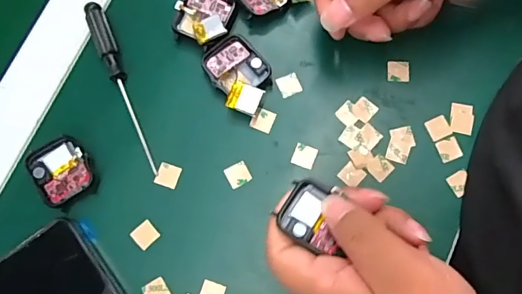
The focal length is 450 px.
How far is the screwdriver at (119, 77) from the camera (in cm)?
31.5
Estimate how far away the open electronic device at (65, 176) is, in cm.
30.5
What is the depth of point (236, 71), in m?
0.308
